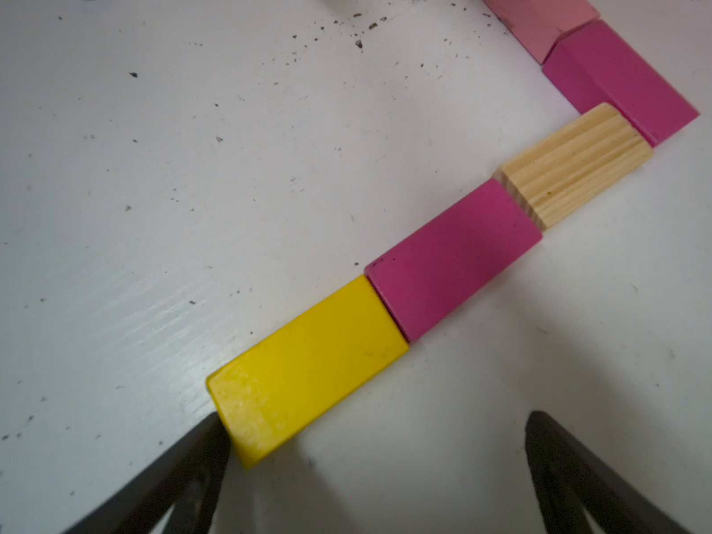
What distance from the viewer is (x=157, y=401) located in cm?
10.5

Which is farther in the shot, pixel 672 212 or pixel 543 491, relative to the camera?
pixel 672 212

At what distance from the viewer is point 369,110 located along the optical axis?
0.139 metres

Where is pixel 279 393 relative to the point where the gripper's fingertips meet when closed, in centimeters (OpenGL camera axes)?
(-3.0, 1.2, 0.1)

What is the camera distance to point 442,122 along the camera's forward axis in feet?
0.451

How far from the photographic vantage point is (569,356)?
0.108m

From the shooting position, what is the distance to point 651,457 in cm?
9.9

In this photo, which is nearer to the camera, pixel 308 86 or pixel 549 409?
pixel 549 409

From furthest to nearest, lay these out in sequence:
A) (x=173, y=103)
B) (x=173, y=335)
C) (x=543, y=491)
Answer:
(x=173, y=103)
(x=173, y=335)
(x=543, y=491)

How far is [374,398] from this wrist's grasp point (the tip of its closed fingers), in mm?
11

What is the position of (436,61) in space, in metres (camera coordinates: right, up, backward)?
(0.041, 0.098, -0.148)

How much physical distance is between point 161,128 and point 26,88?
0.064 meters

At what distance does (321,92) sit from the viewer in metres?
0.142

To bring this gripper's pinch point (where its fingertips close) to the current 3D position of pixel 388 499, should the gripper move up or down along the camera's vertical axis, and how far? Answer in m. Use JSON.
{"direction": "down", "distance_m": 0.020}

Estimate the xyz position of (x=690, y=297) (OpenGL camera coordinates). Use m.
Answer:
(0.138, -0.012, -0.114)

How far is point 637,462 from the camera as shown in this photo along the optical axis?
9.8cm

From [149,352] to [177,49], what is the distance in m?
0.134

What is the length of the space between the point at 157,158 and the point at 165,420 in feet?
0.318

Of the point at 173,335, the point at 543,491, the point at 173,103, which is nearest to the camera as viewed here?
the point at 543,491

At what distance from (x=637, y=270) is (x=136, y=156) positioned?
0.215 metres

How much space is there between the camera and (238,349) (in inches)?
4.30

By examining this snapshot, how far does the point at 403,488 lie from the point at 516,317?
7.0 cm

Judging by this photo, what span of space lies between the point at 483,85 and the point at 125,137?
167 millimetres

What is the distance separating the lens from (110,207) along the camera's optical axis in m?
0.124

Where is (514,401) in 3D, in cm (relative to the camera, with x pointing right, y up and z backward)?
(5.7, -4.5, -10.4)

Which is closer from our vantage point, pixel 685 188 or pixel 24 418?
pixel 24 418

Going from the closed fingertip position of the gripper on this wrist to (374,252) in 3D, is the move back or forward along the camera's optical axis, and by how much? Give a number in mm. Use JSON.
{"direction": "forward", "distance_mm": 24}
